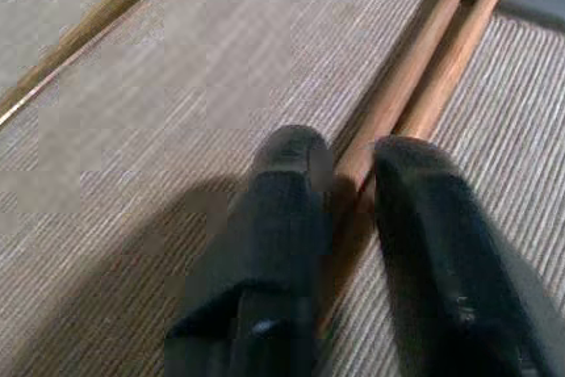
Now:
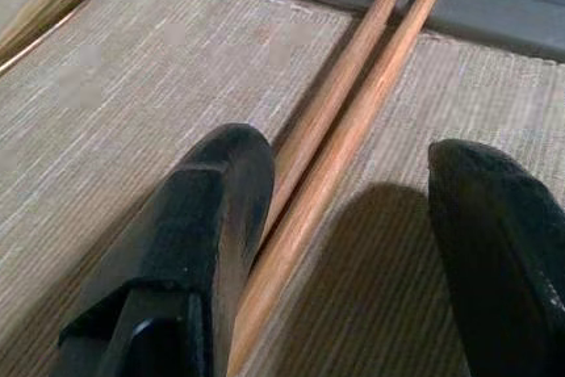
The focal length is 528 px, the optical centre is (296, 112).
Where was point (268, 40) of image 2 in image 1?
[360, 16]
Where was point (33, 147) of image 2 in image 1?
[145, 105]
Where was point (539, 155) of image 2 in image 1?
out of view
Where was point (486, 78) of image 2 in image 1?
out of view
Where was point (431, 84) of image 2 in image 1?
[518, 70]
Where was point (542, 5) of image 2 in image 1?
out of view
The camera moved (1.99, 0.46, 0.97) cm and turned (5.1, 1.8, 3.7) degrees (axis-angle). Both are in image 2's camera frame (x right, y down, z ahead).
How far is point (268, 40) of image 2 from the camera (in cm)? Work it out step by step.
Match in image 1: (360, 16)
Lens distortion: small
Corrected for the turn = (360, 16) rotated by (-5.1, -1.8, -3.7) degrees = (338, 61)
Shift in x = 338 − 268 = 70 px
Pixels from centre = 338 − 296 = 42 px
Depth = (focal length × move right − pixels from centre × move ahead) ÷ shift = (528 × 1.99 − 42 × 0.97) ÷ 70 = (1050.72 − 40.74) ÷ 70 = 1009.98 ÷ 70 = 14.4 cm
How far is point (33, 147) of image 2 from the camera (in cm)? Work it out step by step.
Match in image 1: (145, 105)
Lens distortion: small
Corrected for the turn = (145, 105) rotated by (-5.1, -1.8, -3.7) degrees = (128, 163)
Shift in x = 128 − 33 = 95 px
Pixels from centre = 128 − 296 = -168 px
Depth = (focal length × move right − pixels from centre × move ahead) ÷ shift = (528 × 1.99 − (-168) × 0.97) ÷ 95 = (1050.72 − (-162.96)) ÷ 95 = 1213.68 ÷ 95 = 12.8 cm
